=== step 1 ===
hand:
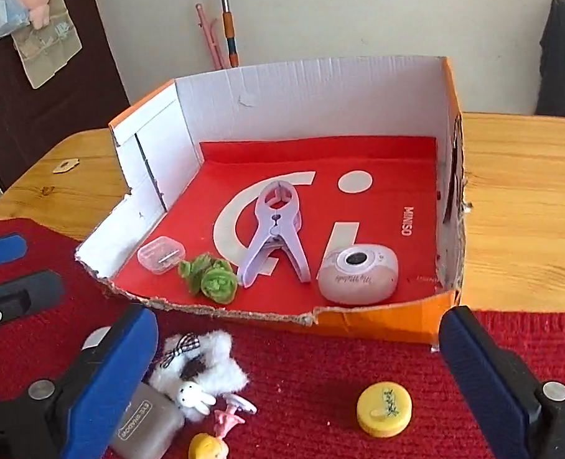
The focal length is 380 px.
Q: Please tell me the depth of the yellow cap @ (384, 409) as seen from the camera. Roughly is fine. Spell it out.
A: Eighteen centimetres
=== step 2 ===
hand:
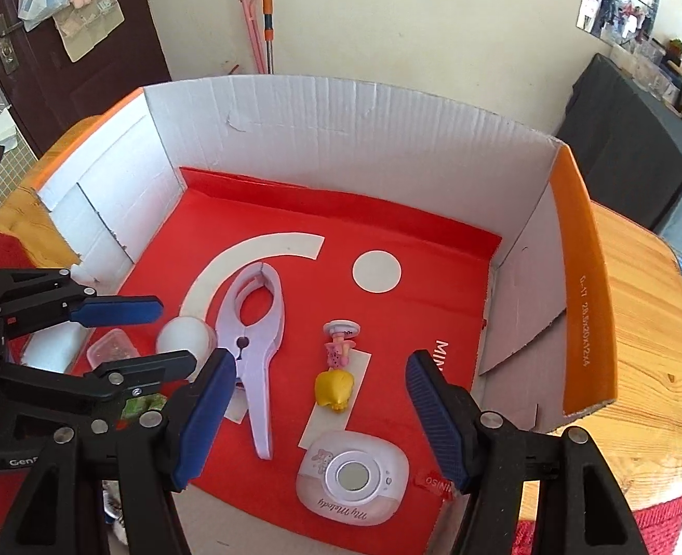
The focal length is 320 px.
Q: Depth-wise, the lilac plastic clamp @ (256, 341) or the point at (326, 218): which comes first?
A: The lilac plastic clamp @ (256, 341)
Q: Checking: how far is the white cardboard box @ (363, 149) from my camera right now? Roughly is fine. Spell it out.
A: Eighteen centimetres
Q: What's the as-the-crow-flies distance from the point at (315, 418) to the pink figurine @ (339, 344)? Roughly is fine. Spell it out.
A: Four centimetres
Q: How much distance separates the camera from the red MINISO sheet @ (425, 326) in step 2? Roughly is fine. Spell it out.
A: Nineteen centimetres
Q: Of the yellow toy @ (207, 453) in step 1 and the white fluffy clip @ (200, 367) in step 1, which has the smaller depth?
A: The yellow toy
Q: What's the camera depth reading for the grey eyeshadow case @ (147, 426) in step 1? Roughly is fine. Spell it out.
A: Nineteen centimetres
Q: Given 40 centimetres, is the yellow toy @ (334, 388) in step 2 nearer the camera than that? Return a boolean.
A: True
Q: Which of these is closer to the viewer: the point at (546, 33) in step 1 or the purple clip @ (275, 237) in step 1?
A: The purple clip @ (275, 237) in step 1
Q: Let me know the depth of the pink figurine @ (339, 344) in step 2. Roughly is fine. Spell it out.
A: Seventeen centimetres
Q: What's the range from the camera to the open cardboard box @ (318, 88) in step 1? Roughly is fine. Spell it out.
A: Thirty-four centimetres
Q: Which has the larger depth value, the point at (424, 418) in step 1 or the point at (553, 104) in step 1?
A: The point at (553, 104) in step 1
